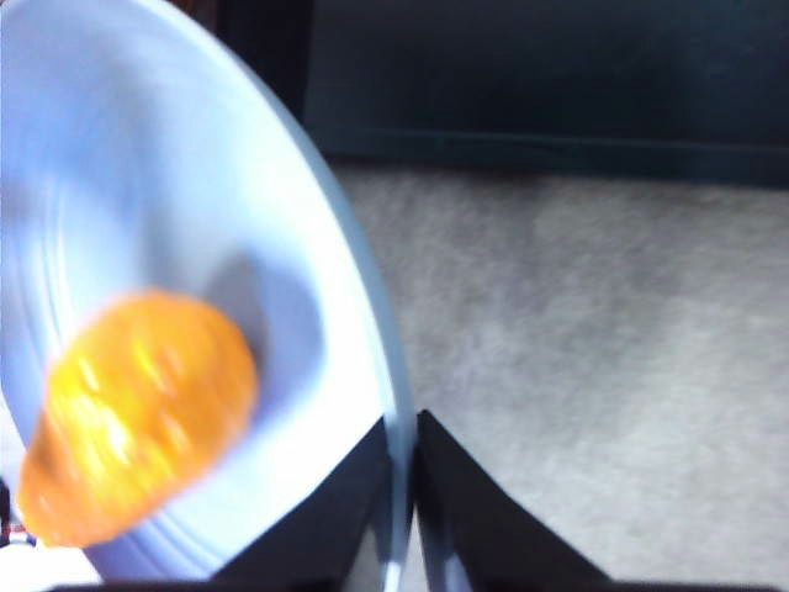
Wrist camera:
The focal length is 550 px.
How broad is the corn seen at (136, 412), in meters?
0.05 meters
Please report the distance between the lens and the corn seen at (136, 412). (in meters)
0.14 meters
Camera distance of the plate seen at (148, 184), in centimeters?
15 centimeters
